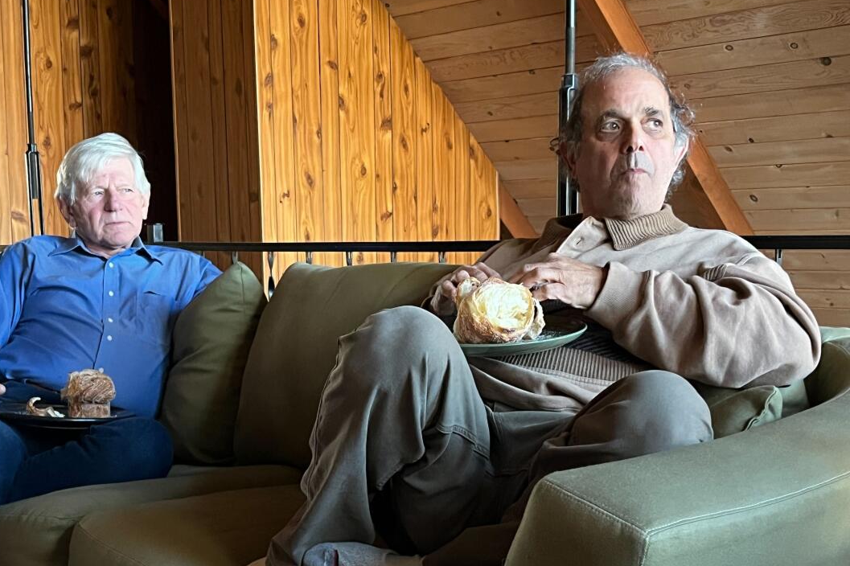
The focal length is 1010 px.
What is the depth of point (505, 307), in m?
1.53
